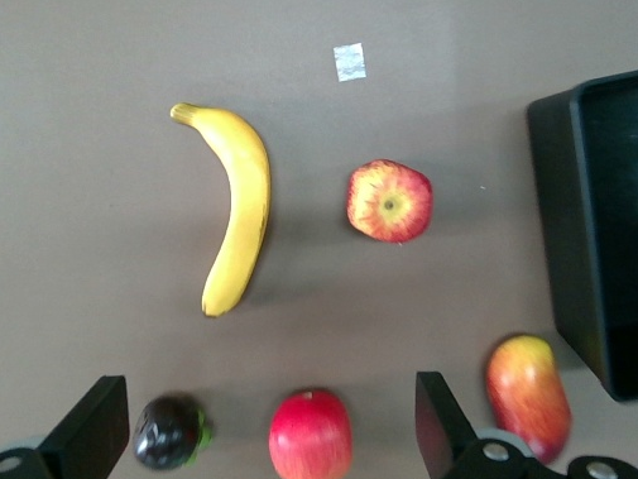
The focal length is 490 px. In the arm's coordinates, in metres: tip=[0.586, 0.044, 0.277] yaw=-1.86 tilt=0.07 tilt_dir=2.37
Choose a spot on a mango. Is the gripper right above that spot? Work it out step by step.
Mango: pixel (524, 394)
Where the gripper would land: (304, 221)
Gap right in the picture ~ 0.188 m
Gap up in the picture ~ -0.145 m
Picture right, in the arm's axes = (cos(yaw), sin(yaw)) = (cos(-1.86), sin(-1.86)) = (-0.285, -0.958)
Picture up, in the arm's axes = (-sin(yaw), cos(yaw)) = (0.958, -0.285)
Move = gap right * picture right + gap up * picture up = 0.188 * (-0.285, -0.958) + (-0.145) * (0.958, -0.285) = (-0.192, -0.139) m
Goal = tip + move = (0.586, 0.044) + (-0.192, -0.139) = (0.394, -0.095) m
Distance to move = sqrt((-0.192)**2 + (-0.139)**2) = 0.237 m
Lined up (within 0.02 m)? 0.237 >= 0.02, so no
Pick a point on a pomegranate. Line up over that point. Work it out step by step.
Pomegranate: pixel (310, 436)
Where the gripper would land: (304, 221)
Gap right in the picture ~ 0.004 m
Gap up in the picture ~ -0.171 m
Picture right, in the arm's axes = (cos(yaw), sin(yaw)) = (cos(-1.86), sin(-1.86)) = (-0.285, -0.958)
Picture up, in the arm's axes = (-sin(yaw), cos(yaw)) = (0.958, -0.285)
Move = gap right * picture right + gap up * picture up = 0.004 * (-0.285, -0.958) + (-0.171) * (0.958, -0.285) = (-0.165, 0.045) m
Goal = tip + move = (0.586, 0.044) + (-0.165, 0.045) = (0.421, 0.089) m
Distance to move = sqrt((-0.165)**2 + 0.045**2) = 0.171 m
Lined up before the move (within 0.02 m)? 0.171 >= 0.02, so no
